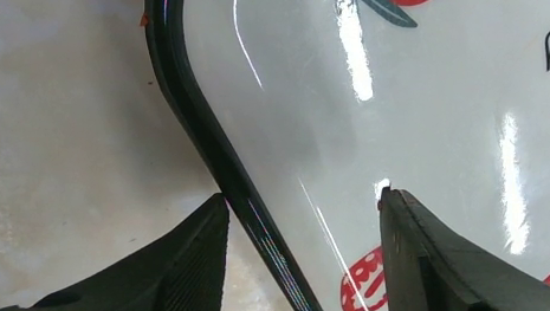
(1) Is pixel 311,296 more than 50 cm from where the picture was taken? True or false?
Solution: False.
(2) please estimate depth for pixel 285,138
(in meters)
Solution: Around 0.155 m.
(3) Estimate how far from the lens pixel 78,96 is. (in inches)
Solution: That's 5.1 in.
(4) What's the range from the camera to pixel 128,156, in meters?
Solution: 0.142 m from the camera.
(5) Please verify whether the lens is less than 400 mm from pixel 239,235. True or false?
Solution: True.
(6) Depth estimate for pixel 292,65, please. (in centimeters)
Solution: About 14.5 cm from the camera.
